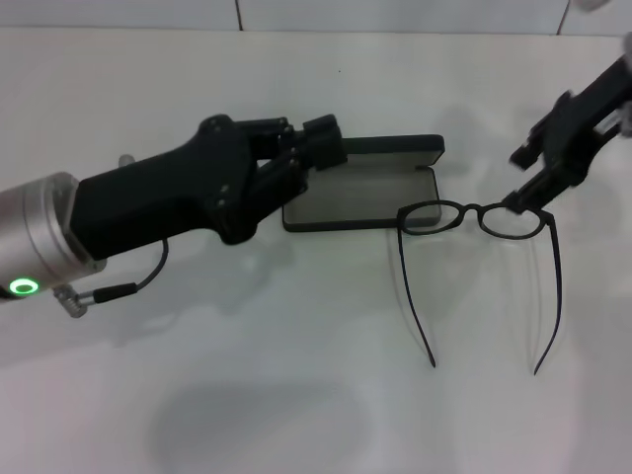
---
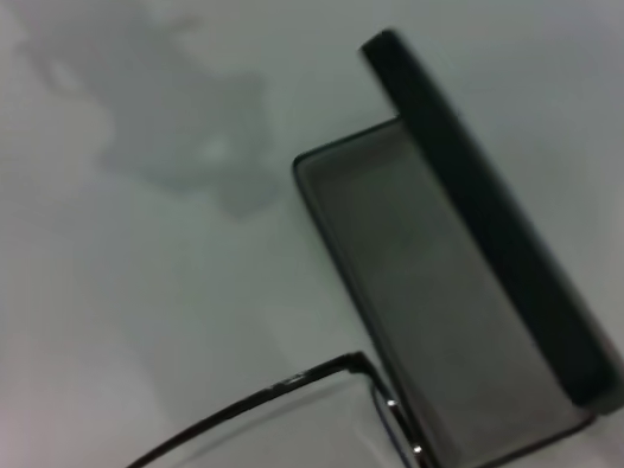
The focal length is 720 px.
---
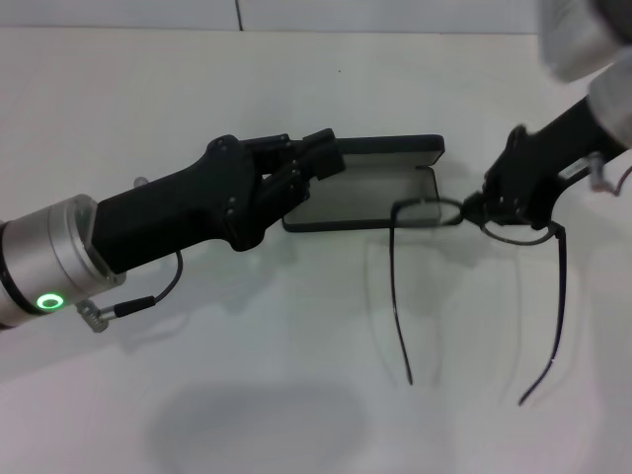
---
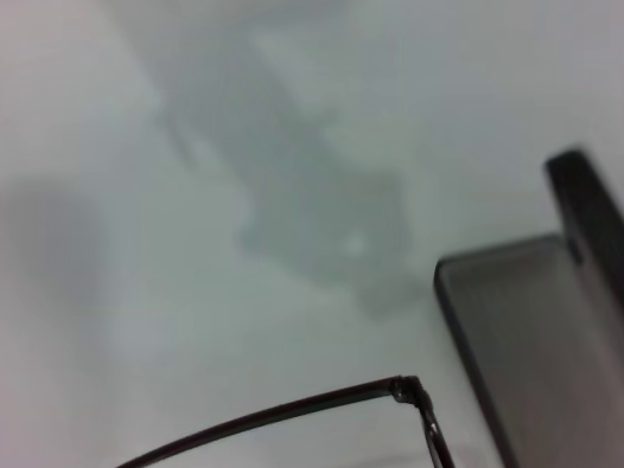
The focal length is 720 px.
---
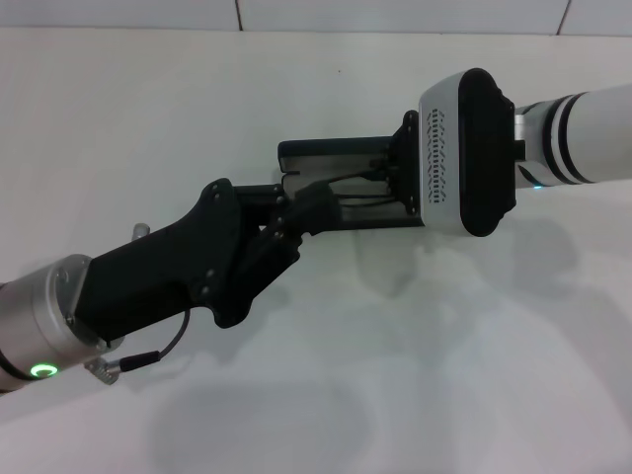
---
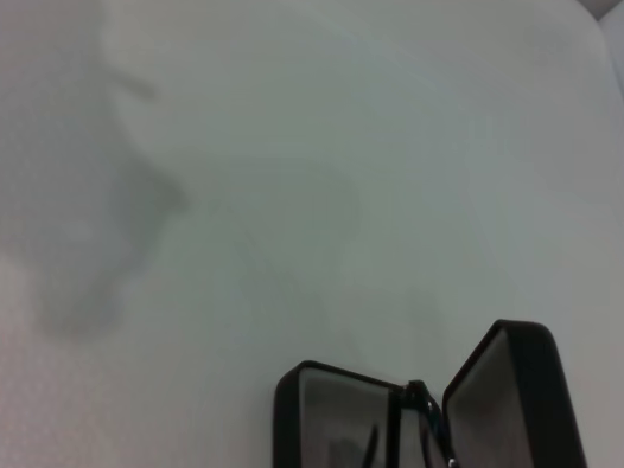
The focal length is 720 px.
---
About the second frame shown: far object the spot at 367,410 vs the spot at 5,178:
the spot at 5,178
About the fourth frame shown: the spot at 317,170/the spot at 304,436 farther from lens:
the spot at 317,170
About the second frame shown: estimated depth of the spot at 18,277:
333 mm
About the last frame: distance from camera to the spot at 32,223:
224 mm
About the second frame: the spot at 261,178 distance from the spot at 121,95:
91 mm
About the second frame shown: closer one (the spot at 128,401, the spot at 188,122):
the spot at 128,401
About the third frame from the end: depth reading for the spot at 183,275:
325 mm
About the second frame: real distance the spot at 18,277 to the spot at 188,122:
110 mm
